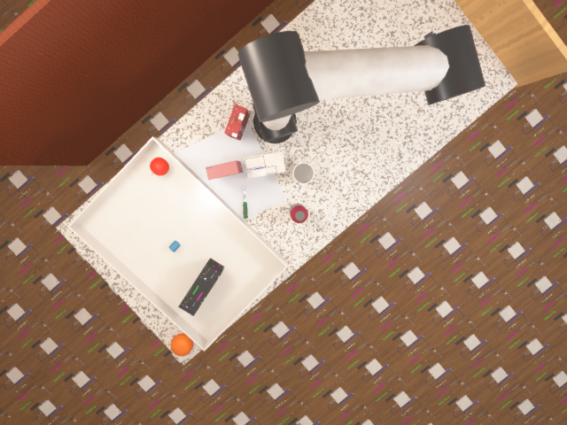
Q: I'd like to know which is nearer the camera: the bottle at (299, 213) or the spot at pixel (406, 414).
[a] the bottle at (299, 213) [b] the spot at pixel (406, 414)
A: [a] the bottle at (299, 213)
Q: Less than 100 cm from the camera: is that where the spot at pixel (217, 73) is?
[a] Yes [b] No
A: [b] No
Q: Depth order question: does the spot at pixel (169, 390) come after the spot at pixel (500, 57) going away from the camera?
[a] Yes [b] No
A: [a] Yes
